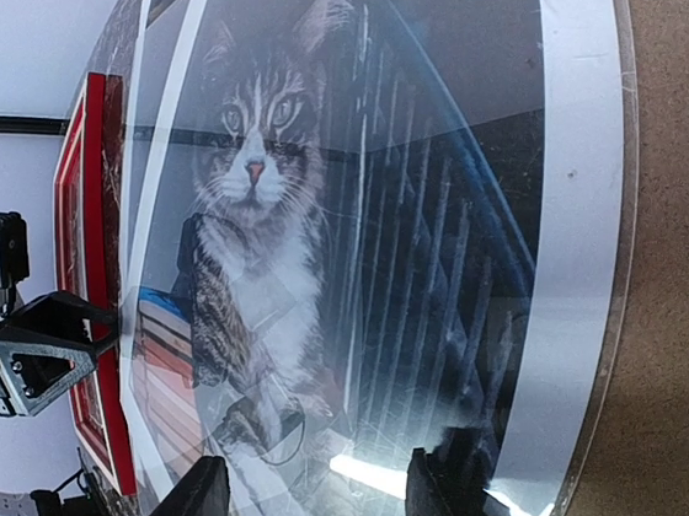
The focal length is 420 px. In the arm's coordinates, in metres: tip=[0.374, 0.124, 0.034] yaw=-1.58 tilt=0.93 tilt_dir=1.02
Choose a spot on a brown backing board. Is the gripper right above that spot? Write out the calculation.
Brown backing board: pixel (649, 492)
Where the gripper would land: (377, 448)
Error right in the picture ≈ 0.071 m
Error up in the picture ≈ 0.009 m, ignoring height (the point only appears below the landing spot because of the viewpoint)
Picture right, in the arm's axes = (cos(yaw), sin(yaw)) = (cos(-1.58), sin(-1.58)) = (-0.009, -1.000)
Picture up, in the arm's axes = (-sin(yaw), cos(yaw)) = (1.000, -0.009)
Move = error right × picture right + error up × picture up = 0.071 × (-0.009, -1.000) + 0.009 × (1.000, -0.009) = (0.008, -0.071) m
Target = tip + move = (0.374, 0.124) + (0.008, -0.071) = (0.382, 0.053) m
Length of the move = √(0.008² + (-0.071)²) = 0.071 m
Lined up (within 0.02 m)? 0.071 ≥ 0.02, so no
